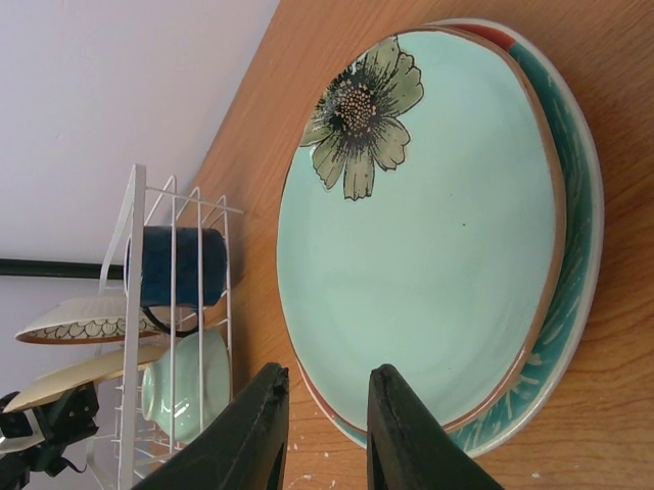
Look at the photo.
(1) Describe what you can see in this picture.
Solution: Black gripper fingers point at a pale plate with a flower design, stacked on a patterned plate on a wooden surface, with a white wire rack of dishes beside it.
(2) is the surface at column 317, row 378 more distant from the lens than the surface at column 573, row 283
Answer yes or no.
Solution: Yes
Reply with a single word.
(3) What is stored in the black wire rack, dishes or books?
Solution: Dishes, but the rack is white.
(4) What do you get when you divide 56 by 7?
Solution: Dividing 56 by 7 gives 8.
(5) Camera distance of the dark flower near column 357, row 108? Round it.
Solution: ~0.24 m
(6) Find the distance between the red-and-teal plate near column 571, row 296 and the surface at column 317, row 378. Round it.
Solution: ~0.15 m
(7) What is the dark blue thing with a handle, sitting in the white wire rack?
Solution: A mug
